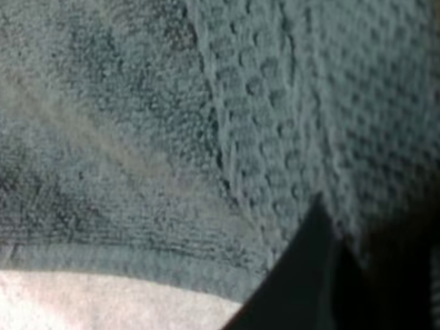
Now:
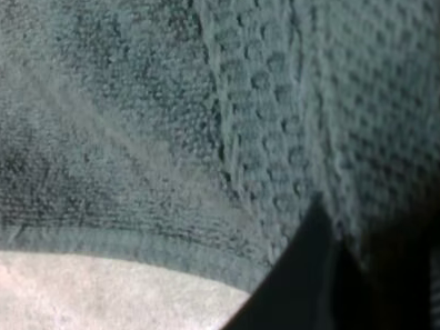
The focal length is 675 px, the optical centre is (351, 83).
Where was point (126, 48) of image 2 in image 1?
[120, 61]
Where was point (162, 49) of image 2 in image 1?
[158, 60]
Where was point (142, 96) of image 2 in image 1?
[138, 108]
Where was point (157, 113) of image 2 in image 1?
[153, 125]
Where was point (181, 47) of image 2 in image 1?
[177, 57]
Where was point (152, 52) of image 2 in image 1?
[147, 64]
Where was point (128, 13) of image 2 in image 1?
[123, 26]
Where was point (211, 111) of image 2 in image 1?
[208, 119]
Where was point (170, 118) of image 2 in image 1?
[167, 128]
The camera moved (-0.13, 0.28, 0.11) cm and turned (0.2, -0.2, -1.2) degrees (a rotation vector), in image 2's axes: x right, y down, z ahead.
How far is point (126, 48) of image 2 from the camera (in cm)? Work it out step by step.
Match in image 1: (120, 61)
Lens distortion: small
With the camera's turn undone = (120, 61) rotated by (-0.2, 0.2, 1.2) degrees = (123, 59)
Disparity in y = 59 - 48 = 11 px
Pixels from centre = 59 - 83 = -24 px
Depth = (focal length · move down - pixels from centre · move ahead) / disparity = (675 · 0.28 - (-24) · 0.11) / 11 = (189 - (-2.64)) / 11 = 191.64 / 11 = 17.4 cm
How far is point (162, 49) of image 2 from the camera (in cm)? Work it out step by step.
Match in image 1: (158, 60)
Lens distortion: small
With the camera's turn undone = (158, 60) rotated by (-0.2, 0.2, 1.2) degrees = (161, 58)
Disparity in y = 58 - 49 = 9 px, too small to triangulate
Depth ≈ 16.1 cm
